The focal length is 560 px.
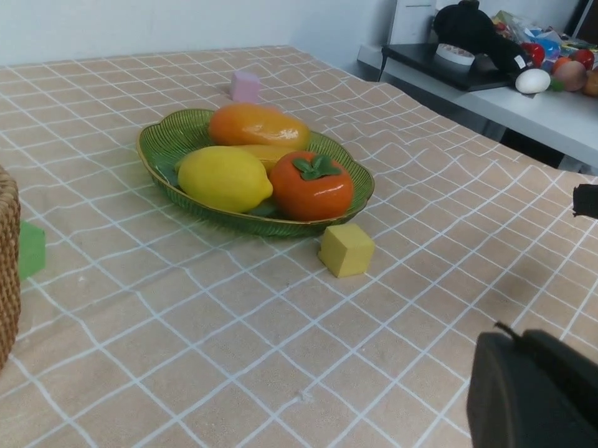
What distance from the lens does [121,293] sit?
430 mm

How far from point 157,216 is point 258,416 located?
23.6 centimetres

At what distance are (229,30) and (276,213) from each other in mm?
582

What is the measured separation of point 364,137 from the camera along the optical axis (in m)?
0.82

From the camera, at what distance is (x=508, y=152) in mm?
914

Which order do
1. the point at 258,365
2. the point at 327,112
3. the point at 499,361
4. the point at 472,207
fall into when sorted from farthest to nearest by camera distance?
the point at 327,112
the point at 472,207
the point at 258,365
the point at 499,361

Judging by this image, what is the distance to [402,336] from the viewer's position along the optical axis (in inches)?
18.39

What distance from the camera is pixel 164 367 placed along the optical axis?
38.0 centimetres

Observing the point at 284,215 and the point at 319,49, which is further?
the point at 319,49

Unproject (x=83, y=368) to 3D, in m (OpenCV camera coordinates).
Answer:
(-0.140, 0.094, 0.364)

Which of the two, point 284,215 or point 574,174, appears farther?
point 574,174

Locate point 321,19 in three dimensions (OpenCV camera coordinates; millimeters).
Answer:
(49, -439, 1216)

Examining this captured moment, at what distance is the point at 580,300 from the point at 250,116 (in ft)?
1.32

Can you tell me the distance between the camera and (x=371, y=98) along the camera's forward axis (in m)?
0.98

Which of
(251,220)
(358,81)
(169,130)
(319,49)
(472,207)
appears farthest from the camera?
(319,49)

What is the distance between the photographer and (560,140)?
119.3cm

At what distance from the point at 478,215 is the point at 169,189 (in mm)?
387

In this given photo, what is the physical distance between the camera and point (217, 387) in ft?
1.23

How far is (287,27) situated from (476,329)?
2.719ft

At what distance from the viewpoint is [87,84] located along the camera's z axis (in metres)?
0.75

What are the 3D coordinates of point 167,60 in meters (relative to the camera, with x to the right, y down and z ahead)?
(-0.208, -0.260, 0.898)

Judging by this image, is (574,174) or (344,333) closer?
(344,333)

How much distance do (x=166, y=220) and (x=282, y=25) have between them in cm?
72.3
